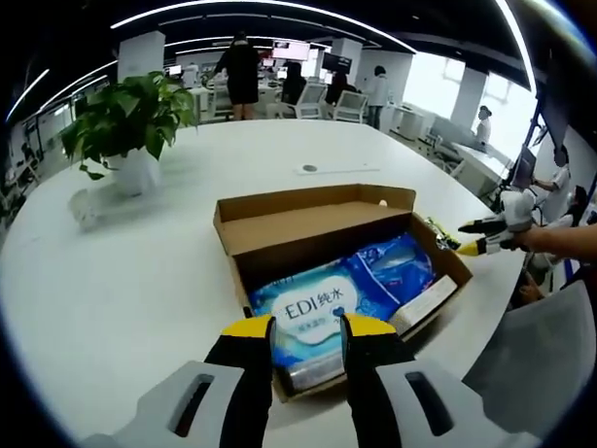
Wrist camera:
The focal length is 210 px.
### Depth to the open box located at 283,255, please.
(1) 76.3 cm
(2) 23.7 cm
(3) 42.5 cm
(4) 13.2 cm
(2) 23.7 cm

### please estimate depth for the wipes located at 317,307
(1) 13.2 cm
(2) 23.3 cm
(2) 23.3 cm

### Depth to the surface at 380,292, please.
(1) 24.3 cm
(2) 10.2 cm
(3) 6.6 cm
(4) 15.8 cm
(1) 24.3 cm

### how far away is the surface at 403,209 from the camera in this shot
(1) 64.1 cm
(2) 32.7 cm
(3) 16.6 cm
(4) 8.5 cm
(2) 32.7 cm

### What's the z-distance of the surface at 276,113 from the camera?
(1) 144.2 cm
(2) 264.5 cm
(2) 264.5 cm

